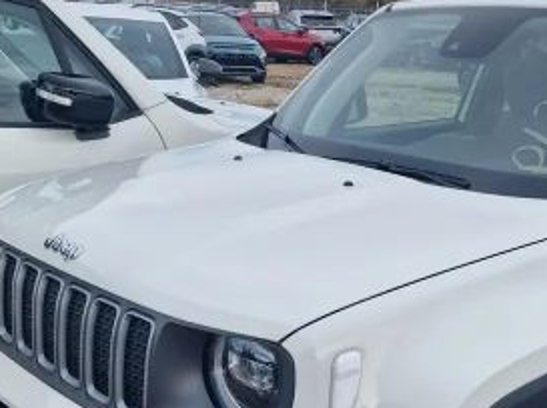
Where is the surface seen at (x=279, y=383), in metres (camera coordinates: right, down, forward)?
(0.01, 0.38, 1.89)

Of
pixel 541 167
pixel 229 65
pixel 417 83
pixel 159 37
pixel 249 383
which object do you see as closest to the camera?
pixel 249 383

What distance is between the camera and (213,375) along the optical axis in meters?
2.02

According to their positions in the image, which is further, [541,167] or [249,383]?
[541,167]

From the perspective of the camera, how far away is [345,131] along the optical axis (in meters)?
3.29

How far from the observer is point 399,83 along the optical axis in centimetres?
349

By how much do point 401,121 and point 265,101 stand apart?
14953 millimetres

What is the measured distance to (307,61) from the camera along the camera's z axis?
1176 inches

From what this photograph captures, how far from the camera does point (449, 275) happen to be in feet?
6.80

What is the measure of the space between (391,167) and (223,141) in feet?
2.96

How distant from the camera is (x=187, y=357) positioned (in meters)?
2.04

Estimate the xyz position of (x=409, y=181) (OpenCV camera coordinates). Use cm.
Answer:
(41, -7, 272)

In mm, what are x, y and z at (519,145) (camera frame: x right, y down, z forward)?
(770, -188, 2811)

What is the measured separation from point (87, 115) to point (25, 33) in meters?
0.51

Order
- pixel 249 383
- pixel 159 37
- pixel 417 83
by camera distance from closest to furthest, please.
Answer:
pixel 249 383, pixel 417 83, pixel 159 37

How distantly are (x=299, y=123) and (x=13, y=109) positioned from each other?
1289 millimetres

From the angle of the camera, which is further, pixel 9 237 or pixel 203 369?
pixel 9 237

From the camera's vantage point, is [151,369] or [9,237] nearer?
[151,369]

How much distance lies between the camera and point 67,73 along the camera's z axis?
420 centimetres

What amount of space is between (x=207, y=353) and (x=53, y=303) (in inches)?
23.8

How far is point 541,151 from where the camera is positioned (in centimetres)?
276

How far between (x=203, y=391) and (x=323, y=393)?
311 millimetres

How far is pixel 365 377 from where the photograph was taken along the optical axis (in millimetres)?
1880
